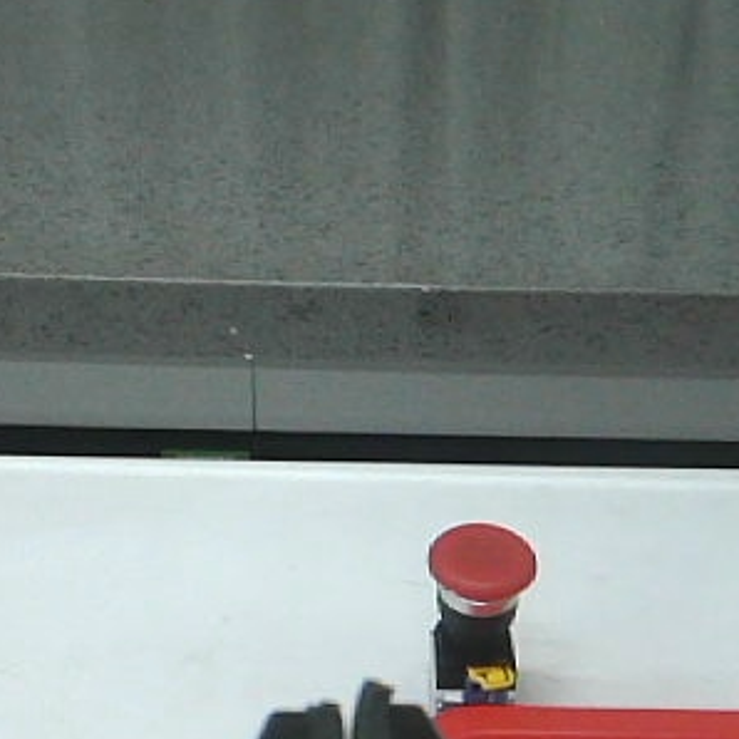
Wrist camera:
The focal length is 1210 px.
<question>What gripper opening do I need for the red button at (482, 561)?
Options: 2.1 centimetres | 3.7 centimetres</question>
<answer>3.7 centimetres</answer>
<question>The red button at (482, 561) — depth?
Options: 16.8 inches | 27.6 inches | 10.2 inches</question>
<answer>16.8 inches</answer>
